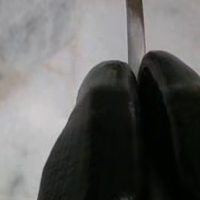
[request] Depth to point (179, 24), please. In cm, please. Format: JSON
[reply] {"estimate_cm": 66.1}
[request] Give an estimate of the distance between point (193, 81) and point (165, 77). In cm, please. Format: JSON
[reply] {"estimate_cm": 0.6}
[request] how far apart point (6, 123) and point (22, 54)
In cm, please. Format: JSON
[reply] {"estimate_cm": 13.1}
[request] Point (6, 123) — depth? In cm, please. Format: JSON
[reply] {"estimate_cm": 74.0}
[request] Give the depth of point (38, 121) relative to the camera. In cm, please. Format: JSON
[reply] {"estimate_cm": 72.8}
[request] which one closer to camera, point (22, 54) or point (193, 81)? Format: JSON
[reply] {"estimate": "point (193, 81)"}
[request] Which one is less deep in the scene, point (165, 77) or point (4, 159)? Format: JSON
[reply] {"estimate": "point (165, 77)"}
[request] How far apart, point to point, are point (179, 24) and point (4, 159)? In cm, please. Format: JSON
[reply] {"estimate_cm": 40.8}
